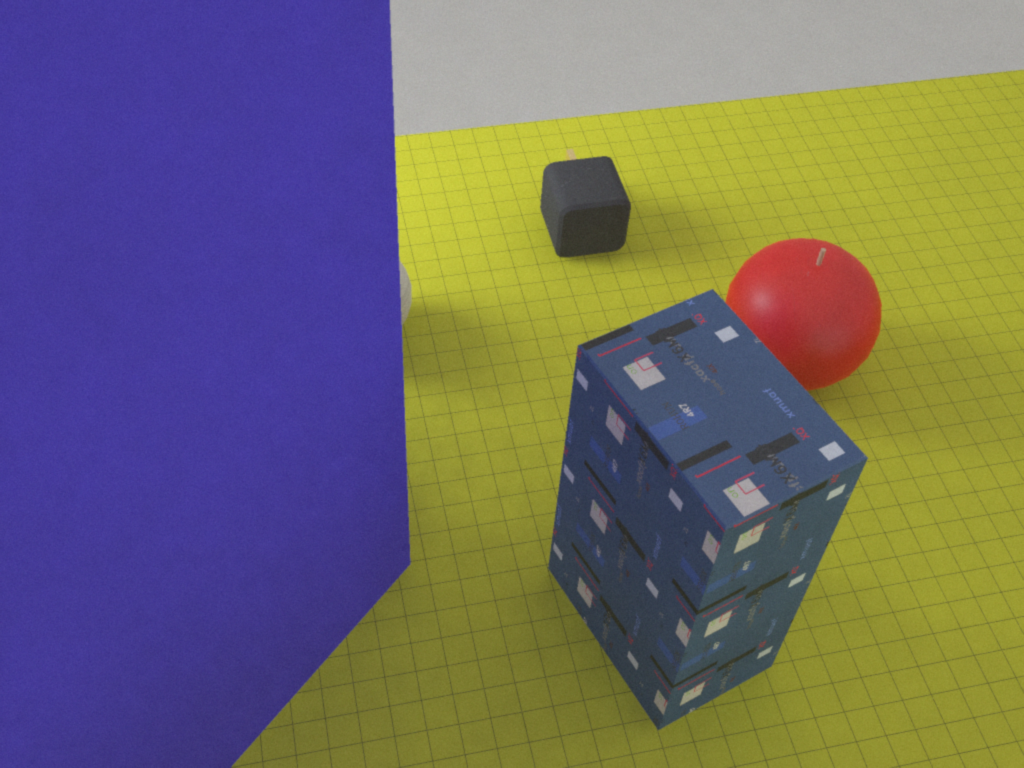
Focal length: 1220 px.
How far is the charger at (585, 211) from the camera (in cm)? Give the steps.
Physical span ≈ 5.5 cm
Opposite edges: (579, 159), (591, 253)
Apparent span = √((591 - 579)² + (253 - 159)²) = 95 px
Distance = focal length · physical span / apparent span = 1220 · 5.5 / 95 = 70.6 cm
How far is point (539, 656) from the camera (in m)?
0.555
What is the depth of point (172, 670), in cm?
42.9
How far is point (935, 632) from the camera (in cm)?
57.2
